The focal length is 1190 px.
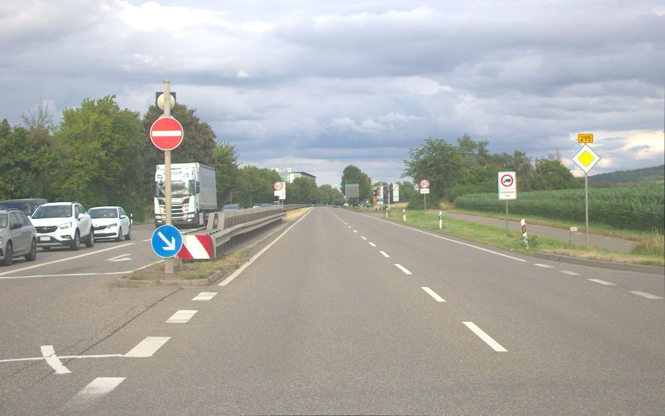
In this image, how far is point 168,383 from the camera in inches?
394

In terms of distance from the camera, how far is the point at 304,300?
17917mm

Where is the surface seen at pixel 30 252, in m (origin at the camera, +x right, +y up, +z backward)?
(-7.89, -1.28, -31.29)

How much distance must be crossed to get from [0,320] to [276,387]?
660 cm

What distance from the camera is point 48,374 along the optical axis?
10522 mm

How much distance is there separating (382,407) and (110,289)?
39.1ft

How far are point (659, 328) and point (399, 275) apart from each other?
9998 millimetres

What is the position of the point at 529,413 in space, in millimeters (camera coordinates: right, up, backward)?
(1474, -1537, -8787)

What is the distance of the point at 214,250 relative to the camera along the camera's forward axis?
25550 mm

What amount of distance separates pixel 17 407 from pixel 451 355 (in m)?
4.71

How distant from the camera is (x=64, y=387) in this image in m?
9.79

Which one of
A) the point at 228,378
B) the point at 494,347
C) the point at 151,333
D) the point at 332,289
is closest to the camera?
the point at 228,378

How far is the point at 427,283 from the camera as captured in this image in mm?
22359

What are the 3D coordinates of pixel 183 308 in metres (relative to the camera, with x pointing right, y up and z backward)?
(-2.06, -1.45, -16.59)

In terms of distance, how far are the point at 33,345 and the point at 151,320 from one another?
2526mm

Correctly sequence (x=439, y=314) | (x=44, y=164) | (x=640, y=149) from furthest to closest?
(x=44, y=164), (x=640, y=149), (x=439, y=314)

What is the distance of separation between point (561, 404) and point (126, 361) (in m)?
4.42

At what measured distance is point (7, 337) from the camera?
44.5 feet

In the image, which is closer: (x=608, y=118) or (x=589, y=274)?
(x=589, y=274)

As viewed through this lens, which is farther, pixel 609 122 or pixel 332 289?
pixel 609 122

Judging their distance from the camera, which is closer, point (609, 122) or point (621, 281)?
point (621, 281)

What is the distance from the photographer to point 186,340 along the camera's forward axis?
1304 centimetres

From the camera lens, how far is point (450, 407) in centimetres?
900
